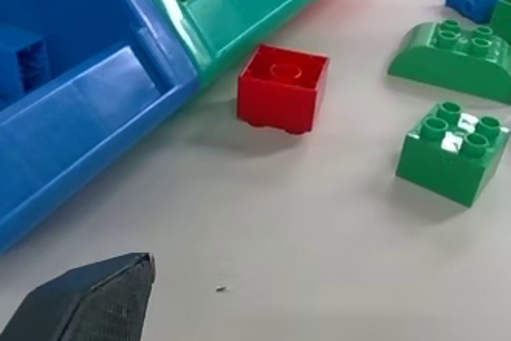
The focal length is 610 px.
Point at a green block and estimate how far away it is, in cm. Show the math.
Pixel: (451, 152)
Endpoints: (411, 132), (495, 168)
Span in the image = √((495 − 411)² + (168 − 132)²) = 91 px
Actual span ≈ 3.4 cm
Distance = focal length × actual span / span in the image = 610 × 3.4 / 91 = 22.8 cm
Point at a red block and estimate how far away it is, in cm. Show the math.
Pixel: (282, 81)
Endpoints: (238, 81), (320, 97)
Span in the image = √((320 − 238)² + (97 − 81)²) = 84 px
Actual span ≈ 3.3 cm
Distance = focal length × actual span / span in the image = 610 × 3.3 / 84 = 24.0 cm
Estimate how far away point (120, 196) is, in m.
0.22
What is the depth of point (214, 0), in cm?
24.0
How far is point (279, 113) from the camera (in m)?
0.25
